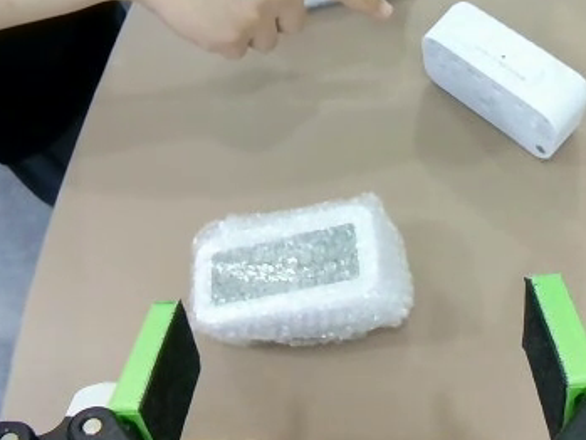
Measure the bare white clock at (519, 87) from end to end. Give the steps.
Real span: about 13.7 cm
Edge pixels: (434, 25), (575, 128)
Span in pixels = sqrt((575 - 434)^2 + (128 - 25)^2) = 175 px
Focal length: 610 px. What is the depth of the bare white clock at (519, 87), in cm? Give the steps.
Depth = focal length * real span / span in pixels = 610 * 13.7 / 175 = 47.8 cm
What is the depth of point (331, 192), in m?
0.498
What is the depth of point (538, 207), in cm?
46.7
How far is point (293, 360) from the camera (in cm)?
43.4
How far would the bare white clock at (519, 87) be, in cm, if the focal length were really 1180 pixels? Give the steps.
Depth = focal length * real span / span in pixels = 1180 * 13.7 / 175 = 92.4 cm
